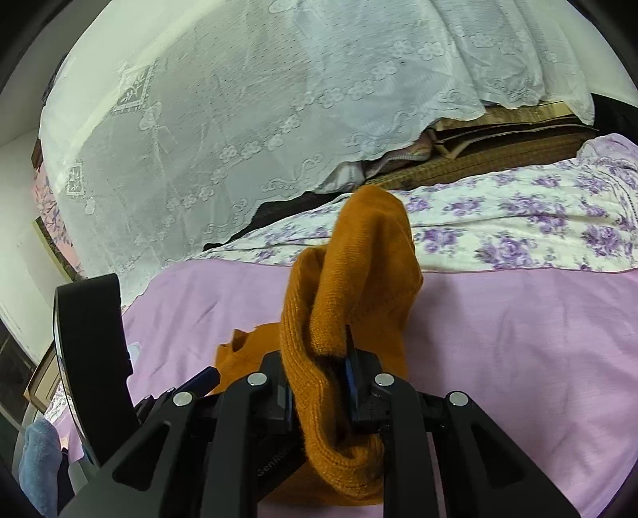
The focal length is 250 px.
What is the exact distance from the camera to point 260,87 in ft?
1.34

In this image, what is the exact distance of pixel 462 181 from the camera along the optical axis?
33.3 cm

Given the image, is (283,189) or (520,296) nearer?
(520,296)

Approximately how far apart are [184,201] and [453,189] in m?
0.65

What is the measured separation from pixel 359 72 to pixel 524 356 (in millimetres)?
508

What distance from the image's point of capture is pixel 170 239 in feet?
2.17

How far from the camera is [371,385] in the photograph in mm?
76

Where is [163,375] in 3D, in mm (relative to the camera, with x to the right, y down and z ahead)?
(-244, 162, 297)

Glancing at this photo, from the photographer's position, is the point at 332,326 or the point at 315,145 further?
the point at 315,145

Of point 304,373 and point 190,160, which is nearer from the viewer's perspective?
point 304,373

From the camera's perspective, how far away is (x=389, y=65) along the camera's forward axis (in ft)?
1.08

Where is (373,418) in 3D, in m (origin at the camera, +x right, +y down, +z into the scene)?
(0.016, 0.045, 0.064)

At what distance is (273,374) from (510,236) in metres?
0.29

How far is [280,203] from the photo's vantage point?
585 millimetres

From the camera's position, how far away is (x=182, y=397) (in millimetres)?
63

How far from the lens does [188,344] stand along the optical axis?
34.6cm

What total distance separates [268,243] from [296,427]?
0.43m
